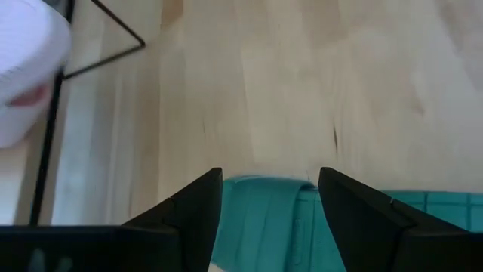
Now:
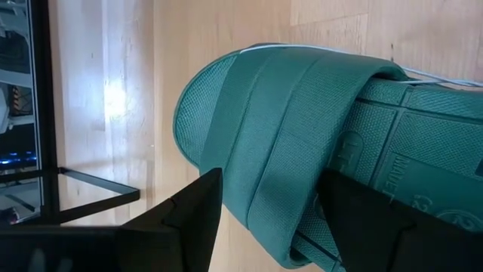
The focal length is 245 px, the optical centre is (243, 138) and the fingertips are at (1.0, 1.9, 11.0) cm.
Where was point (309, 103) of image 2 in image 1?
[277, 206]
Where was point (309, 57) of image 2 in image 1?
[272, 184]
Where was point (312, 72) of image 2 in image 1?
[274, 191]
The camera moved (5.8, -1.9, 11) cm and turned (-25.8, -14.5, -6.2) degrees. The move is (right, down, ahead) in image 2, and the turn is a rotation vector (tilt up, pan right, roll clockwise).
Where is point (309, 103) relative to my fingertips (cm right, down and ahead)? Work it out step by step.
In image 1: (277, 206)
Lens distortion: small
Corrected for the turn = (277, 206) rotated by (25.8, 14.5, 6.2) degrees = (341, 101)
Shift in x = 341 - 309 = 32 px
Pixels from centre = 341 - 243 = 98 px
Depth = (focal length · move right - pixels from centre · move ahead) / shift = (245 · 5.8 - 98 · 11) / 32 = (1421 - 1078) / 32 = 343 / 32 = 10.7 cm
Right of the camera = (x - centre x) · depth / focal length = (309 - 243) · 10.7 / 245 = 2.9 cm
Down from the camera = (y - centre y) · depth / focal length = (103 - 138) · 10.7 / 245 = -1.5 cm
From the fingertips = (right, down, depth) - fingertips = (2.9, -1.5, 10.7) - (1.0, 1.9, 11.0) = (1.9, -3.4, -0.3) cm
Would closing now pinch that exact spot? no
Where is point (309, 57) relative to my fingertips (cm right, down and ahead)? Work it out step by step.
In image 1: (272, 184)
Lens distortion: small
Corrected for the turn = (272, 184) rotated by (25.8, 14.5, 6.2) degrees = (341, 77)
Shift in x = 341 - 309 = 32 px
Pixels from centre = 341 - 243 = 98 px
Depth = (focal length · move right - pixels from centre · move ahead) / shift = (245 · 5.8 - 98 · 11) / 32 = (1421 - 1078) / 32 = 343 / 32 = 10.7 cm
Right of the camera = (x - centre x) · depth / focal length = (309 - 243) · 10.7 / 245 = 2.9 cm
Down from the camera = (y - centre y) · depth / focal length = (57 - 138) · 10.7 / 245 = -3.5 cm
From the fingertips = (right, down, depth) - fingertips = (2.9, -3.5, 10.7) - (1.0, 1.9, 11.0) = (1.9, -5.4, -0.3) cm
Would closing now pinch that exact spot? no
